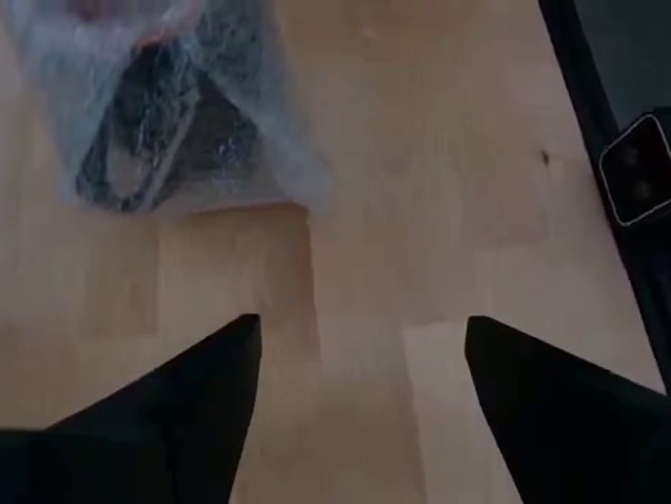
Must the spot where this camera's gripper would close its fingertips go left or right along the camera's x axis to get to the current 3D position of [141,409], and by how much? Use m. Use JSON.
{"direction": "left", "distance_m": 0.033}

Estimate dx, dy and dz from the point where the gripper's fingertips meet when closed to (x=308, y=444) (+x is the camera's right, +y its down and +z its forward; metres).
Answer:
(-0.020, 0.071, 0.103)

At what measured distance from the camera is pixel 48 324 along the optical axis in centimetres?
23.9

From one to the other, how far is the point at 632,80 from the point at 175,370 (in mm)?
307

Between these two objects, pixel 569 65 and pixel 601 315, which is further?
pixel 569 65

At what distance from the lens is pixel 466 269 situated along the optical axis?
0.238 m

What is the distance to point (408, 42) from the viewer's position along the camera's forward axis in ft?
0.949

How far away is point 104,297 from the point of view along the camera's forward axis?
0.243 metres

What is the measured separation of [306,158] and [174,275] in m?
0.100

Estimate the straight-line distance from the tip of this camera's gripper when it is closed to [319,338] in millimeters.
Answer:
123

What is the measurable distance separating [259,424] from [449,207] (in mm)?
150

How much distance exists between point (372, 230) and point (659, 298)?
0.145m

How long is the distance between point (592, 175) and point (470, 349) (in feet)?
0.636

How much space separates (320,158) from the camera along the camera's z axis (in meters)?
0.265

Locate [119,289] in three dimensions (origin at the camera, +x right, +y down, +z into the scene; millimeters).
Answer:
(-119, 20, 244)

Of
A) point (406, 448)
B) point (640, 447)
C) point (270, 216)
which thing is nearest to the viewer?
point (640, 447)

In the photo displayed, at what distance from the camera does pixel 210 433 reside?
0.236 feet

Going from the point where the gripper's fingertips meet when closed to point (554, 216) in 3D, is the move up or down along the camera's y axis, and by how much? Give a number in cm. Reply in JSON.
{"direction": "up", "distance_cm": 3.9}

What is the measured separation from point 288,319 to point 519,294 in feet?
0.388

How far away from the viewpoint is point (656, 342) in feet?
0.724

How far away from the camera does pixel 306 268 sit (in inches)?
9.55

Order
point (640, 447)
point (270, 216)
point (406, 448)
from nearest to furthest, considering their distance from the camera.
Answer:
point (640, 447), point (406, 448), point (270, 216)

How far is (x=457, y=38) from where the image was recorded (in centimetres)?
28.8

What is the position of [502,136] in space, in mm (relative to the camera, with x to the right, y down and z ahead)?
(96, -66, 263)

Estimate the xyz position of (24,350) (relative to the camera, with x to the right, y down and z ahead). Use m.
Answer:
(-0.167, 0.053, 0.235)

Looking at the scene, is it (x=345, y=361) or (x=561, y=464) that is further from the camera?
(x=345, y=361)
